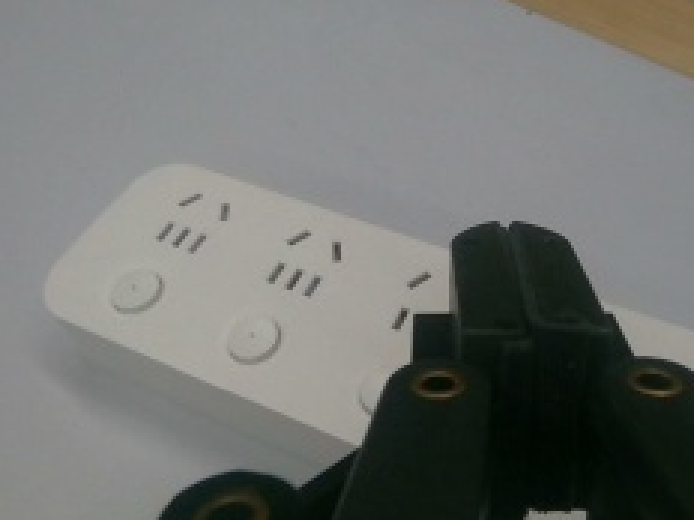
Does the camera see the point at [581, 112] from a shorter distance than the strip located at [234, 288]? no
